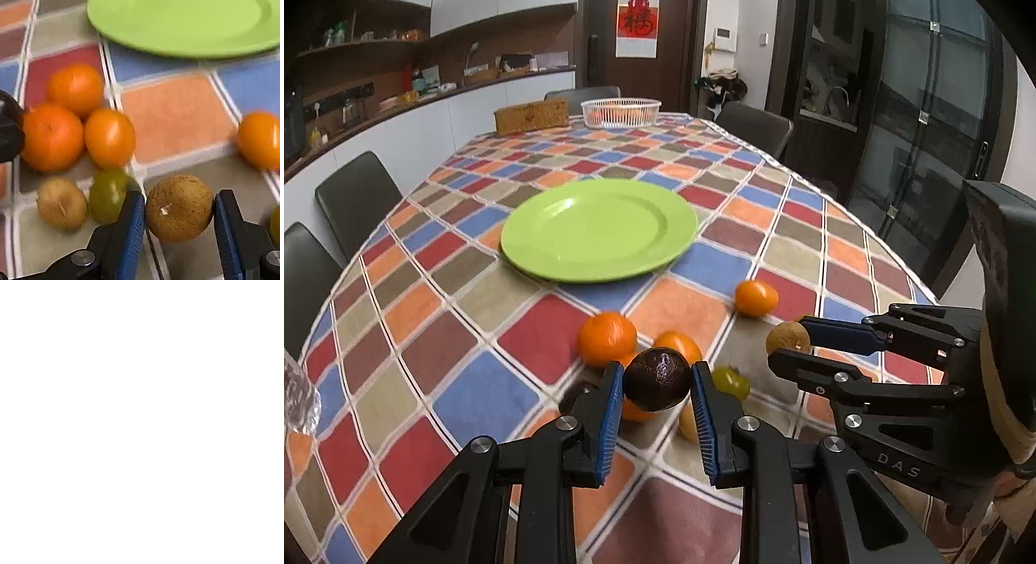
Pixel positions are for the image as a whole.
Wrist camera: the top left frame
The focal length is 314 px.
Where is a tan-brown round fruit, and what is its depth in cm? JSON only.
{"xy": [180, 207], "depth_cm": 11.3}
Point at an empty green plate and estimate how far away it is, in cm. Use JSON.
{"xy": [195, 9], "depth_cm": 31.0}
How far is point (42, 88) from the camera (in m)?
0.23
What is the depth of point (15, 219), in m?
0.15
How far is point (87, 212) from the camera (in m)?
0.16
